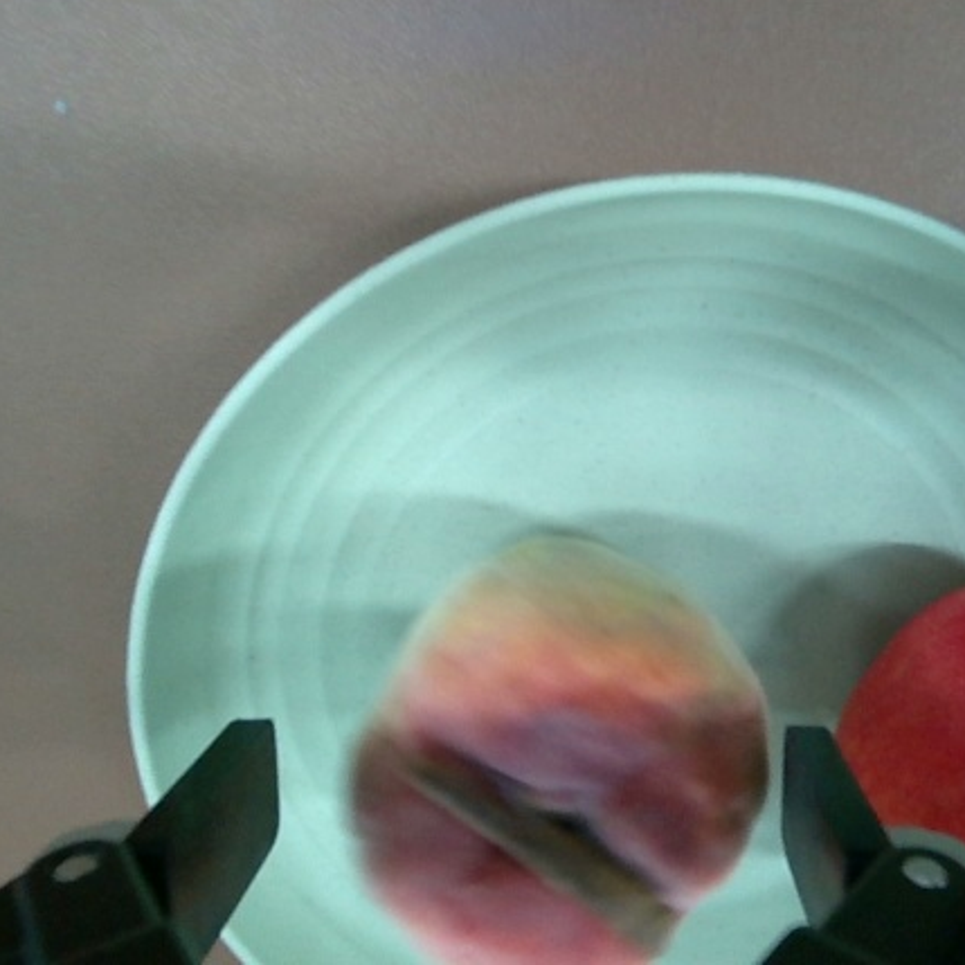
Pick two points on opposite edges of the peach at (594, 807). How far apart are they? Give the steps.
True span ≈ 6.8 cm
Edge pixels: (407, 642), (699, 899)
Span in pixels = √((699 − 407)² + (899 − 642)²) = 389 px
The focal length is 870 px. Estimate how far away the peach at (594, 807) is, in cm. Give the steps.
Distance from the camera = focal length × true span / span in pixels = 870 × 6.8 / 389 = 15.2 cm
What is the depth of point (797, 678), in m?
0.207
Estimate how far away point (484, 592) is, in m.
0.160
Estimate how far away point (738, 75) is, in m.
0.173
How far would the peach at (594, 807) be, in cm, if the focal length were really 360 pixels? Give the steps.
Distance from the camera = focal length × true span / span in pixels = 360 × 6.8 / 389 = 6.3 cm
